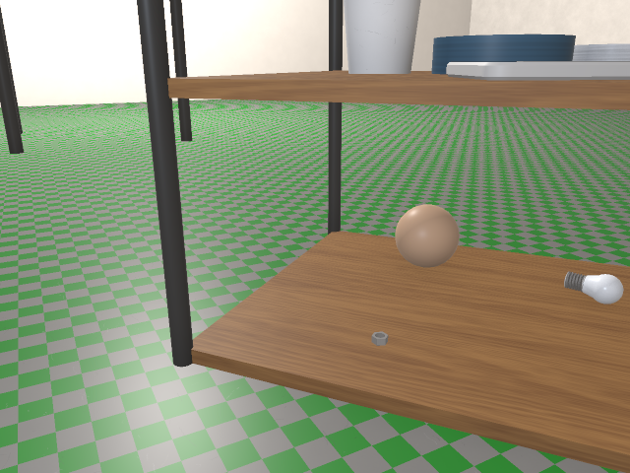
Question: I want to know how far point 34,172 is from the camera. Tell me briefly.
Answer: Point 34,172 sits 37.6 inches from the camera.

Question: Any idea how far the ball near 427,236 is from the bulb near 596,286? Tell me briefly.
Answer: The real-world distance between the ball near 427,236 and the bulb near 596,286 is approximately 5.2 inches.

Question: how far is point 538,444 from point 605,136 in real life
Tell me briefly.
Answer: A string stretched from point 605,136 to point 538,444 would measure 52.9 inches.

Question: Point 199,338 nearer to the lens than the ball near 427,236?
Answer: yes

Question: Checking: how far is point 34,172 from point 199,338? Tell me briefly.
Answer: As the crow flies, point 34,172 to point 199,338 is 29.8 inches.

